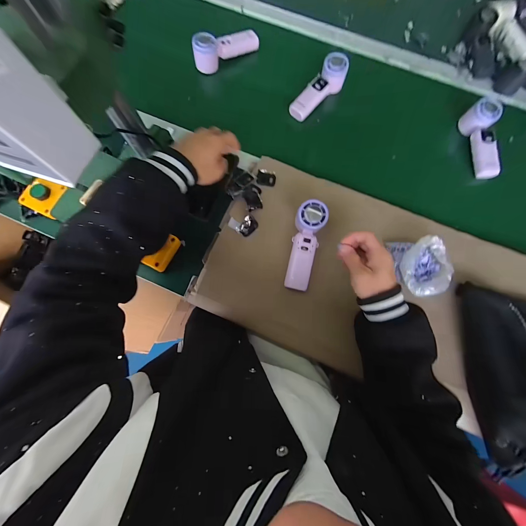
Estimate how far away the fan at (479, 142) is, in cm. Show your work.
Endpoints: (483, 97), (480, 179)
Actual span ≈ 18.0 cm
Span in pixels = √((483 − 480)² + (179 − 97)²) = 82 px
Focal length ≈ 240 px
Distance = focal length × actual span / span in pixels = 240 × 18.0 / 82 = 52.7 cm
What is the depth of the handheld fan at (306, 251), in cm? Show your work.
Endpoints: (317, 199), (289, 289)
Actual span ≈ 17.9 cm
Span in pixels = √((317 − 289)² + (289 − 199)²) = 94 px
Distance = focal length × actual span / span in pixels = 240 × 17.9 / 94 = 45.7 cm
